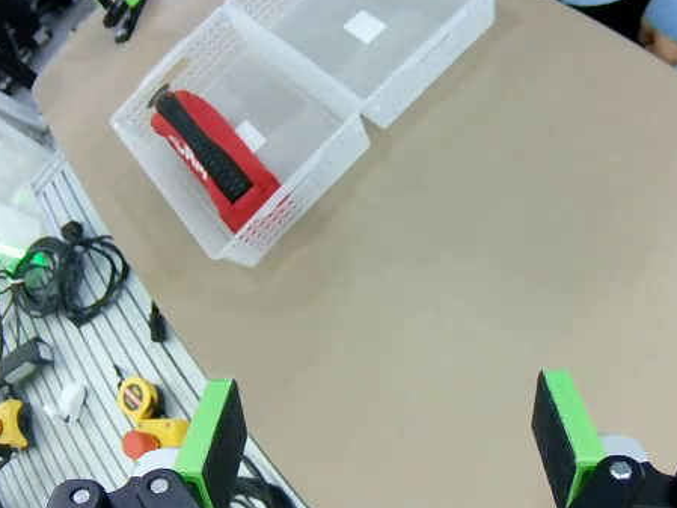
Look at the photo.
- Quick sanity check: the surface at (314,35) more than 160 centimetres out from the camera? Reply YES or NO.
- NO.
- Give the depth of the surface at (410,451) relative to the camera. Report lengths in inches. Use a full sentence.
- Relative to the camera, the surface at (410,451) sits at a depth of 19 inches.
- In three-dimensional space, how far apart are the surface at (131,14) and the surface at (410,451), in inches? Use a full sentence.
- Going straight from the surface at (131,14) to the surface at (410,451) covers 32 inches.
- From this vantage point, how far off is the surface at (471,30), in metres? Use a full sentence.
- The surface at (471,30) sits 0.57 metres from the camera.
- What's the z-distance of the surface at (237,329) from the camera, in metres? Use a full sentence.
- The z-distance from the camera to the surface at (237,329) is 0.59 metres.
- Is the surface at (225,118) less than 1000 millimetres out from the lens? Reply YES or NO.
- YES.
